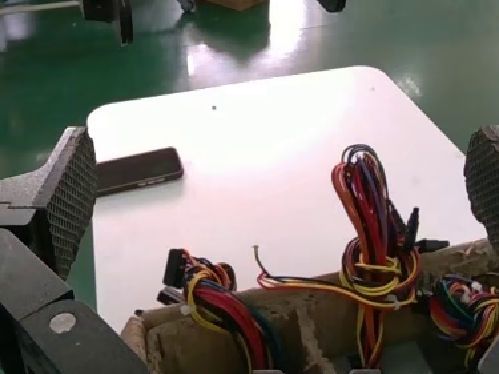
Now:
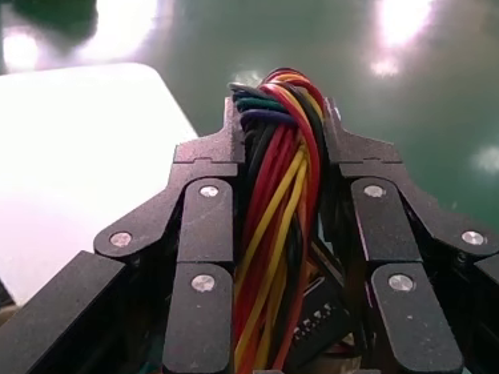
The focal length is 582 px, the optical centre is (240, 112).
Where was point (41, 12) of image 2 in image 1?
[222, 28]
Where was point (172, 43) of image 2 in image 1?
[346, 48]
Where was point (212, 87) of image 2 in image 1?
hidden
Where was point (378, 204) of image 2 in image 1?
on the gripper
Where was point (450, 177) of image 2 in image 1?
out of view
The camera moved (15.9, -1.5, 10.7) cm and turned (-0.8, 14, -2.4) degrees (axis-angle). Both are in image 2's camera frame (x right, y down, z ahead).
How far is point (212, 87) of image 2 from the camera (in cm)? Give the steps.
Same point in image 1: hidden, so can't triangulate
Estimated depth ≈ 252.9 cm
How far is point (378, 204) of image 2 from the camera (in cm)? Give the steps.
Same point in image 1: it moves with the camera, so can't triangulate
Estimated depth ≈ 10.8 cm
